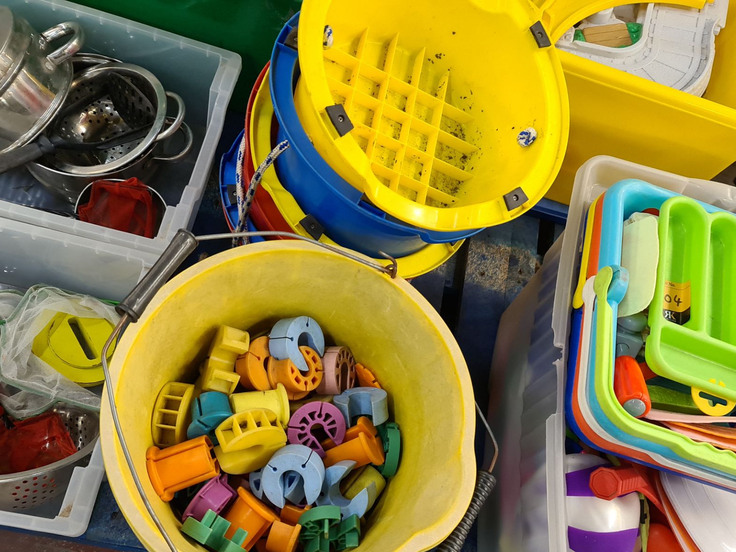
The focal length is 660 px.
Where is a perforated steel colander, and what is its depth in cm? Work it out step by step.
Position in the image: (112, 118)
Endpoints: (47, 163), (160, 83)
Size in the image = √((160 - 47)² + (163 - 83)²) = 138 px
Real size ≈ 16.2 cm
Distance = focal length × real size / size in the image = 660 × 16.2 / 138 = 77.5 cm
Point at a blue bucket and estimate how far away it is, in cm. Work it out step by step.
Position in the image: (327, 183)
Endpoints: (272, 54), (394, 255)
Size in the image = √((394 - 272)² + (255 - 54)²) = 235 px
Real size ≈ 21.7 cm
Distance = focal length × real size / size in the image = 660 × 21.7 / 235 = 60.9 cm
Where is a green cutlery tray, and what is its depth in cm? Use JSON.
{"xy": [721, 306], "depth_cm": 64.5}
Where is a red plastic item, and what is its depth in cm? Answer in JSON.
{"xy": [21, 446], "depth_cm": 68.6}
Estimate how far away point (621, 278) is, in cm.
59.5
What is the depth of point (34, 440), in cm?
68.8
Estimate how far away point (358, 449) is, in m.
0.65
